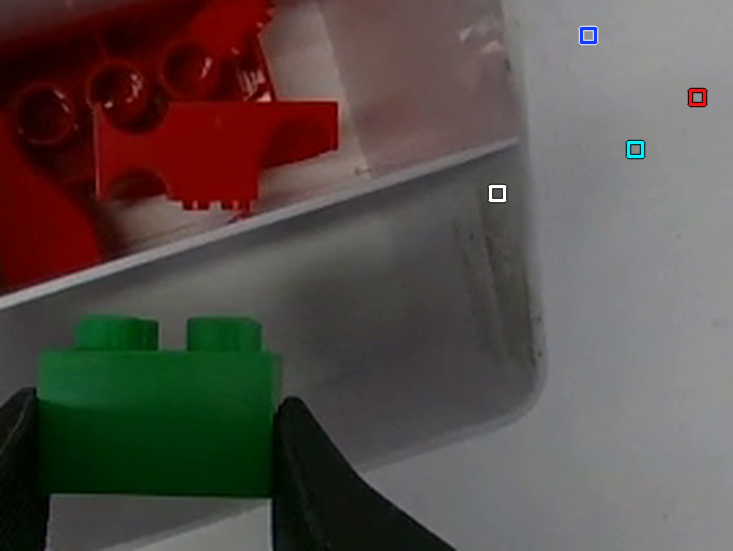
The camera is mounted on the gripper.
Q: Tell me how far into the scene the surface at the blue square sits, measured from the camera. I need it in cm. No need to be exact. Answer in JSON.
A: {"result_cm": 26}
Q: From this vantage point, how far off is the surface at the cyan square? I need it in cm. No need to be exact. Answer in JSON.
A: {"result_cm": 26}
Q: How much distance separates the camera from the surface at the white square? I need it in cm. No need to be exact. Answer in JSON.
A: {"result_cm": 17}
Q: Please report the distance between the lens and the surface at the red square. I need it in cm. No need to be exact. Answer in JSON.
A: {"result_cm": 26}
